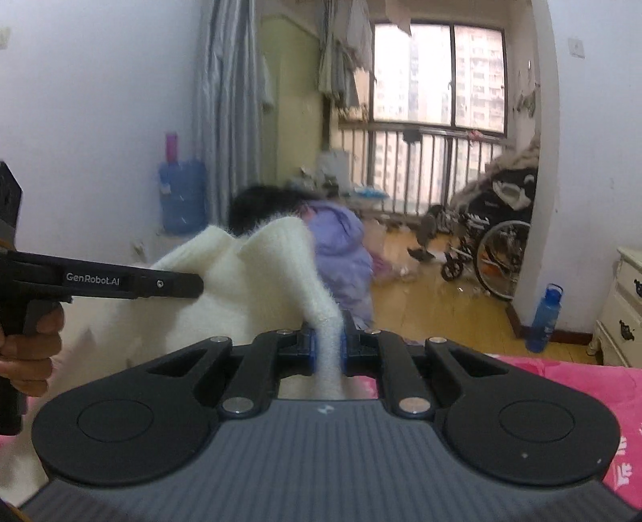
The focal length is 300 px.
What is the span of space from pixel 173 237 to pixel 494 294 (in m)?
1.83

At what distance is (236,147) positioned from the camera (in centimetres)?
150.0

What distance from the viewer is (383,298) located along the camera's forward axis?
65.68 inches

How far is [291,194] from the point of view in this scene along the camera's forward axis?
0.94m

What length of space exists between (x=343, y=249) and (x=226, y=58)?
129.1cm

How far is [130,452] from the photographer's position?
39mm

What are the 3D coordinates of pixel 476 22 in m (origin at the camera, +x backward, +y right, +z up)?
(-2.019, 1.536, 2.315)

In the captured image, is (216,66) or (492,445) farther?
(216,66)

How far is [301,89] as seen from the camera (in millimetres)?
1976

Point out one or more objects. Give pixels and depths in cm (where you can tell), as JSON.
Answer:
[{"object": "blue water jug", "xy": [182, 200]}, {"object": "white cabinet", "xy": [621, 304]}, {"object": "blue bottle", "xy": [543, 318], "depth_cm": 102.4}, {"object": "sweater", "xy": [248, 289]}]

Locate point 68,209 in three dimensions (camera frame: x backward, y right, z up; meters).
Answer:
(-0.964, -1.120, 0.200)

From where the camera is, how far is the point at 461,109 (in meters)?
2.44

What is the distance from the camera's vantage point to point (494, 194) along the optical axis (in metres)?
1.43

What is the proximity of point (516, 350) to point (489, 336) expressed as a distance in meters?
0.17

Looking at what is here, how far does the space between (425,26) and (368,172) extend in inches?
69.80

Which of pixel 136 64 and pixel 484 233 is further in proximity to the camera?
pixel 484 233

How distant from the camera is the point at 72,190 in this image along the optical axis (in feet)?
3.15

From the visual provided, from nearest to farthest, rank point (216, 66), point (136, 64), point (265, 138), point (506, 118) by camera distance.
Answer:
point (136, 64) → point (216, 66) → point (265, 138) → point (506, 118)
